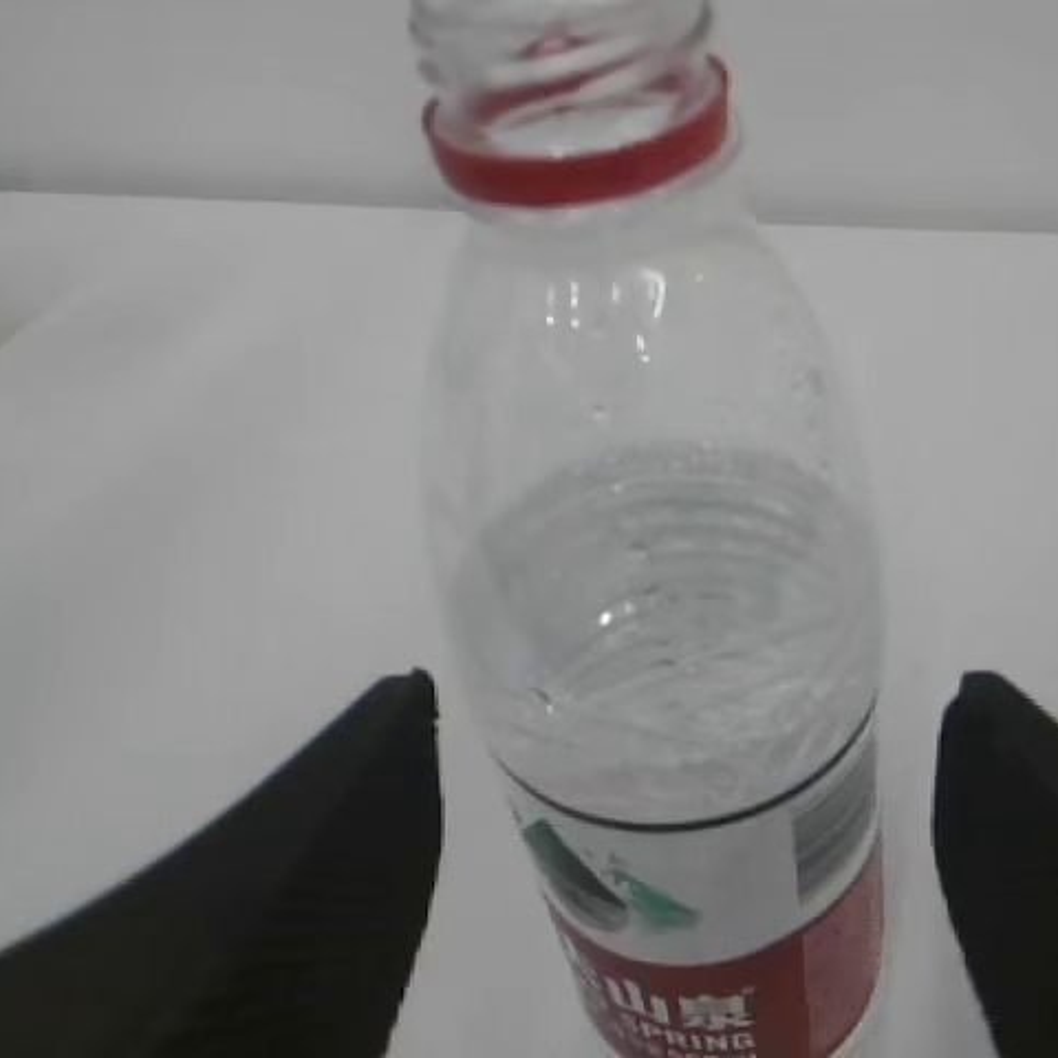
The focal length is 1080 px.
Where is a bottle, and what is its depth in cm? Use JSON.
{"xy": [613, 684], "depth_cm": 13.2}
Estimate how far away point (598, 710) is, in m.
0.13
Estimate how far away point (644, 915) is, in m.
0.16
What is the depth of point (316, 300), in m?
0.52
